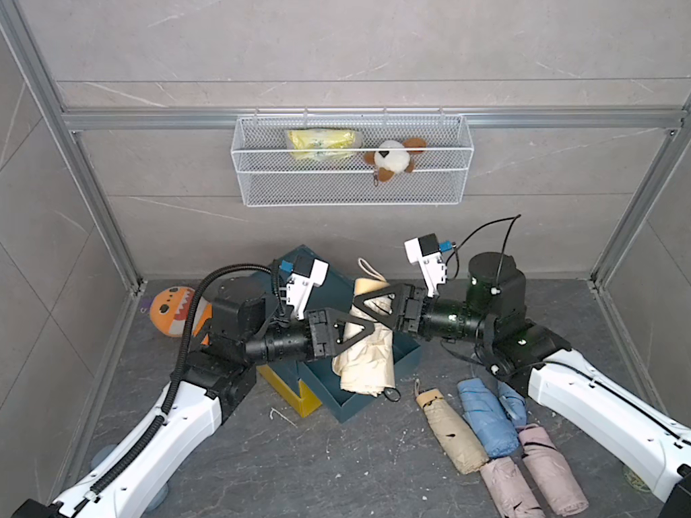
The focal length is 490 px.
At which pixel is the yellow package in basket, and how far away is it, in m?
(304, 143), 0.854 m
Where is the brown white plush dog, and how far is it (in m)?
(392, 157), 0.871 m
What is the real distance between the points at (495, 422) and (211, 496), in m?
0.54
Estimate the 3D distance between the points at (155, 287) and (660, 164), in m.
1.17
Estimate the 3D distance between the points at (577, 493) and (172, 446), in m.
0.70
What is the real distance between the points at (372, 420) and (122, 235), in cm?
72.9
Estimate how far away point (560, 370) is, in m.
0.55
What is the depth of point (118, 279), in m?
1.23
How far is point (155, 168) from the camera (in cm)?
104.3
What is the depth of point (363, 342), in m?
0.69
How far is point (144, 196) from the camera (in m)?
1.09
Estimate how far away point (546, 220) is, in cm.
114.6
